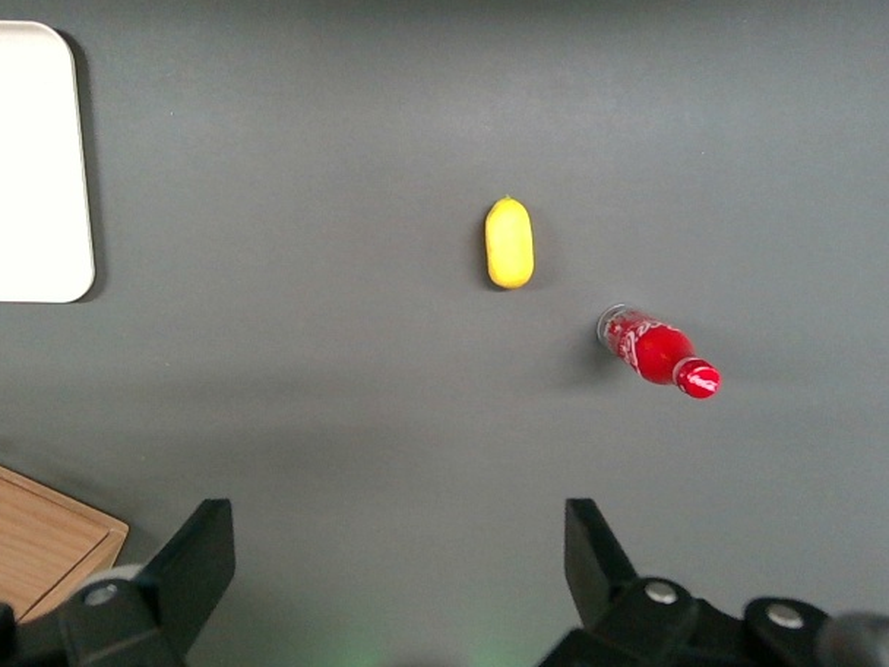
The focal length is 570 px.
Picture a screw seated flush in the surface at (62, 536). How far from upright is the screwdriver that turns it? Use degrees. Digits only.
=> 52
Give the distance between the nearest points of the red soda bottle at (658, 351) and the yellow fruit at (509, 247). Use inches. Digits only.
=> 3.6
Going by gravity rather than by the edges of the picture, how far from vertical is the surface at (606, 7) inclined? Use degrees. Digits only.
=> 90
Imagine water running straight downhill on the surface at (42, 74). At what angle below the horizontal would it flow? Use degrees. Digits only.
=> 1
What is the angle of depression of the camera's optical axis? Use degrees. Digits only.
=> 77
